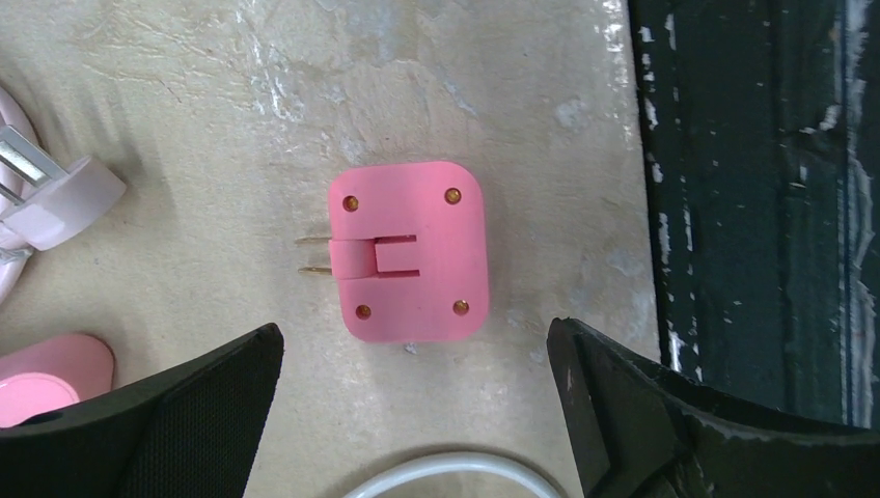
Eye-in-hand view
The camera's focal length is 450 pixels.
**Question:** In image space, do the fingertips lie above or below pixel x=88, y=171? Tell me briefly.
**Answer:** The fingertips appear below pixel x=88, y=171 in the photo.

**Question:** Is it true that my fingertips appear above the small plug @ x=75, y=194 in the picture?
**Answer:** No.

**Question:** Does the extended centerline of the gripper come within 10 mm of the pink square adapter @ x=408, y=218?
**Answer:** No

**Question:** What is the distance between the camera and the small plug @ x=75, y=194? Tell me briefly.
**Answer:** Roughly 151 mm.

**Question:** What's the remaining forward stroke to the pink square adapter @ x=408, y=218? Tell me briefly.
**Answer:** About 31 mm, forward only.

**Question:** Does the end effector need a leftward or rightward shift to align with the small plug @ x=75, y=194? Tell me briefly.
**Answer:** For the small plug @ x=75, y=194, it's left.

